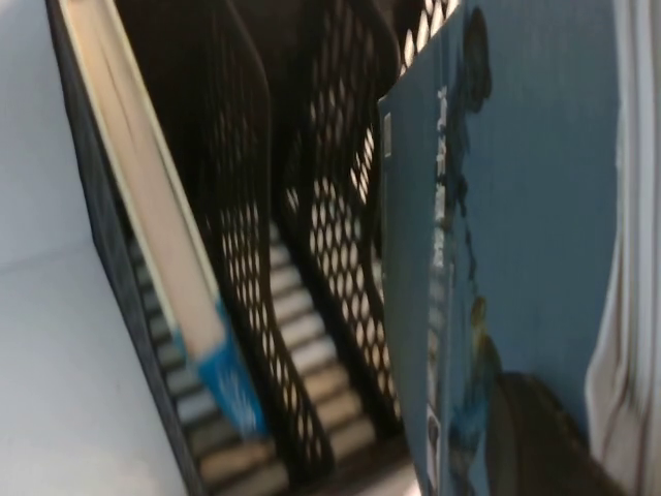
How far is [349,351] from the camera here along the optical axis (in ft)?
1.781

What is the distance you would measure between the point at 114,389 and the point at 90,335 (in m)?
0.052

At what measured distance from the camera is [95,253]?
0.569 meters

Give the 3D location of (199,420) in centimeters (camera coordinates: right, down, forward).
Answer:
(-10.0, 13.0, 49.6)

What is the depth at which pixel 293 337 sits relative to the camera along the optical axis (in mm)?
538

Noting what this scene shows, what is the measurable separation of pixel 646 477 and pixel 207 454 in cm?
43.0

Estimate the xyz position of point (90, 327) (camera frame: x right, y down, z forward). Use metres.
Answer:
(-0.202, 0.060, 0.536)

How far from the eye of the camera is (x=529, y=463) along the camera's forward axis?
3.20 inches

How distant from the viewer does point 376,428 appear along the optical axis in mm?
517

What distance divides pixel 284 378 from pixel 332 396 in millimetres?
54

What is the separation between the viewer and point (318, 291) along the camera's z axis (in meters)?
0.562

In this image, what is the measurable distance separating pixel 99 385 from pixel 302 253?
205 millimetres

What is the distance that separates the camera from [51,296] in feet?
1.772

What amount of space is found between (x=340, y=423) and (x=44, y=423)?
231mm

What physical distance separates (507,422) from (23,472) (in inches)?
18.51

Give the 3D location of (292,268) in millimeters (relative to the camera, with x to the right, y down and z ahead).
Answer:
(-31, 11, 569)

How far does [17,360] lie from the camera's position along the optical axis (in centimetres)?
50.7

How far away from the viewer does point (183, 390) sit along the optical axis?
50.0cm
